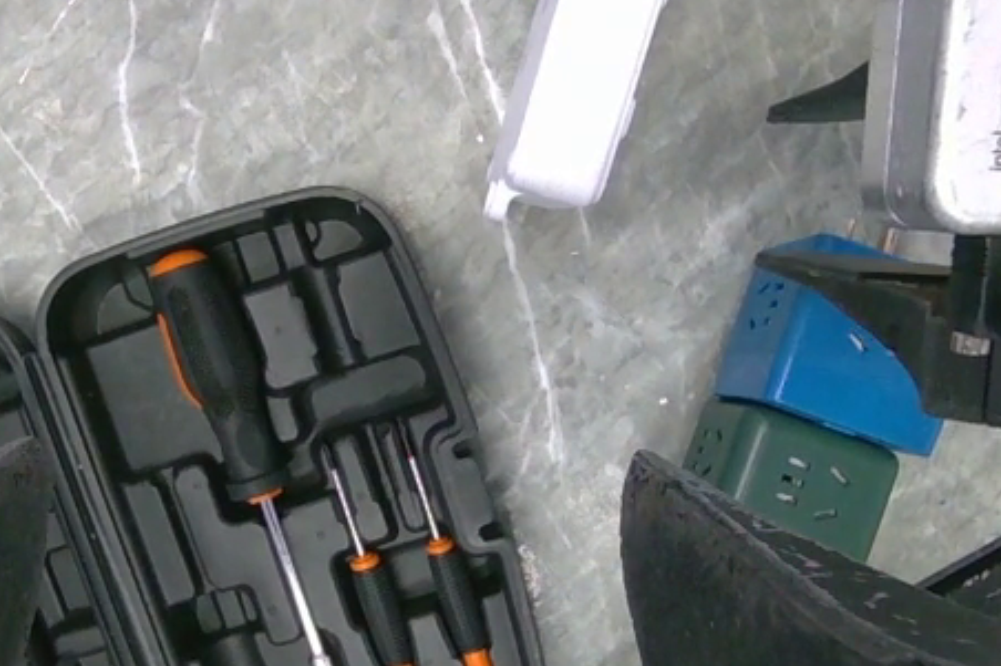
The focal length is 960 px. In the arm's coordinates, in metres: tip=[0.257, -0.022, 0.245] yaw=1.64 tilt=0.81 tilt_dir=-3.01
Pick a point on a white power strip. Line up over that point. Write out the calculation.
White power strip: pixel (574, 147)
Going straight down, the gripper lands at: (402, 355)
Gap right in the image ≈ 0.055 m
Gap up in the image ≈ 0.069 m
Image right, in the arm's axes = (cos(yaw), sin(yaw)) = (cos(1.64), sin(1.64)) = (-0.069, 0.998)
Image up, in the arm's axes = (-sin(yaw), cos(yaw)) = (-0.998, -0.069)
Move = gap right × image right + gap up × image up = 0.055 × (-0.069, 0.998) + 0.069 × (-0.998, -0.069) = (-0.073, 0.050) m
Goal = tip + move = (0.257, -0.022) + (-0.073, 0.050) = (0.184, 0.028) m
Distance to move = √((-0.073)² + 0.050²) = 0.088 m
Lined up before moving (within 0.02 m)? 0.088 ≥ 0.02, so no
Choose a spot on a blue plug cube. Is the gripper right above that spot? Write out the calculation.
Blue plug cube: pixel (809, 368)
Going straight down, the gripper lands at: (402, 355)
Gap right in the image ≈ 0.134 m
Gap up in the image ≈ 0.001 m
Image right, in the arm's axes = (cos(yaw), sin(yaw)) = (cos(1.64), sin(1.64)) = (-0.069, 0.998)
Image up, in the arm's axes = (-sin(yaw), cos(yaw)) = (-0.998, -0.069)
Move = gap right × image right + gap up × image up = 0.134 × (-0.069, 0.998) + 0.001 × (-0.998, -0.069) = (-0.010, 0.134) m
Goal = tip + move = (0.257, -0.022) + (-0.010, 0.134) = (0.247, 0.112) m
Distance to move = √((-0.010)² + 0.134²) = 0.134 m
Lined up (within 0.02 m)? 0.134 ≥ 0.02, so no
